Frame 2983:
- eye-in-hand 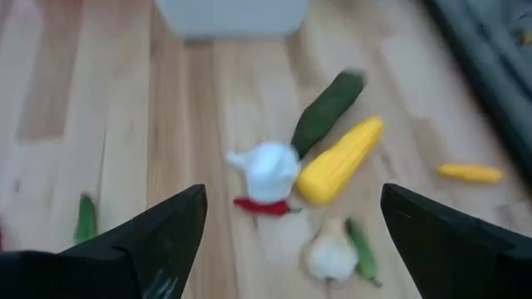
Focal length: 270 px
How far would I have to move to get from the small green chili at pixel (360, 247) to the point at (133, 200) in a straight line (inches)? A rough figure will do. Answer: 9
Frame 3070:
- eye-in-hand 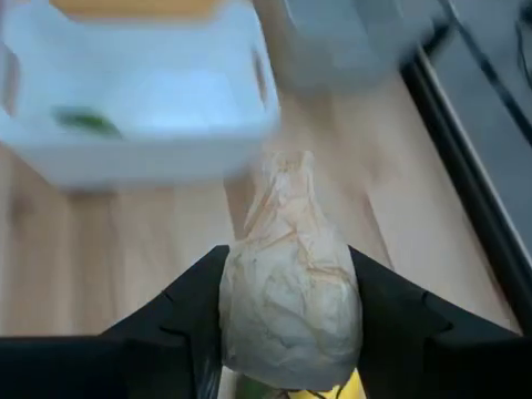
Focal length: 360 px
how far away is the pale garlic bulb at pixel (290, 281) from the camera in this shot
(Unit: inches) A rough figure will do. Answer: 3
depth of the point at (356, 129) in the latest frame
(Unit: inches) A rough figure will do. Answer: 15
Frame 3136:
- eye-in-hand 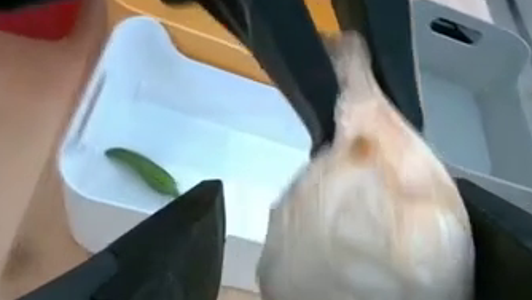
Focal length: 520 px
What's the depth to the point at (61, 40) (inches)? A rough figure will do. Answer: 16
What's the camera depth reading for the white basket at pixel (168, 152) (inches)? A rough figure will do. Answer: 15
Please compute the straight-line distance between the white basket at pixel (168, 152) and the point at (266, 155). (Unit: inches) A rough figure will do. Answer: 3
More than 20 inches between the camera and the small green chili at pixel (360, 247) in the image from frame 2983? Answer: No
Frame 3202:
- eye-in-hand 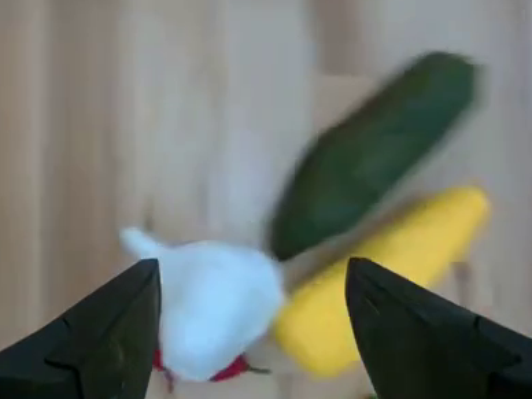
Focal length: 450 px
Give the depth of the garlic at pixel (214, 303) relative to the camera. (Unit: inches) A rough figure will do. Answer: 6
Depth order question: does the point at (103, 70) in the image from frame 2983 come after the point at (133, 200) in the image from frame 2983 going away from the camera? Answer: Yes
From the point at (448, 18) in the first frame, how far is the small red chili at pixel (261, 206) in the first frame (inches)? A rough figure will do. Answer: 15
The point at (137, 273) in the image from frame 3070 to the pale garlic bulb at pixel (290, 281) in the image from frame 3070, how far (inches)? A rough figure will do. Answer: 9
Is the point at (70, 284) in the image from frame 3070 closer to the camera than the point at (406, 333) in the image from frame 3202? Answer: No
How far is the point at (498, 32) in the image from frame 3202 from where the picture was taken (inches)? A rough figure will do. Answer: 10
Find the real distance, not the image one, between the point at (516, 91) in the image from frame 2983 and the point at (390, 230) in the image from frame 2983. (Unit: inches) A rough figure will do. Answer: 15
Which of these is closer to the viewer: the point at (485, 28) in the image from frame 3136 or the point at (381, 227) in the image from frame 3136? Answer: point at (381, 227) in the image from frame 3136
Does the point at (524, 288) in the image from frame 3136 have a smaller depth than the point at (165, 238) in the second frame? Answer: Yes
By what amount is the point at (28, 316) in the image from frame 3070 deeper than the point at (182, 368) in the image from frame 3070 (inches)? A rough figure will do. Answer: 7
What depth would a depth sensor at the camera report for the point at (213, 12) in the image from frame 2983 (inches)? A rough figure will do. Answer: 13
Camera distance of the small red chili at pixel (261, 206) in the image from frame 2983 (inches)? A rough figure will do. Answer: 10
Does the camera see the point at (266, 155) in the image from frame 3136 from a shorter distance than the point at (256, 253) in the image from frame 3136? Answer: No
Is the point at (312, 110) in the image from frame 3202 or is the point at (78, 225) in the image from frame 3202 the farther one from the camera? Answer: point at (312, 110) in the image from frame 3202
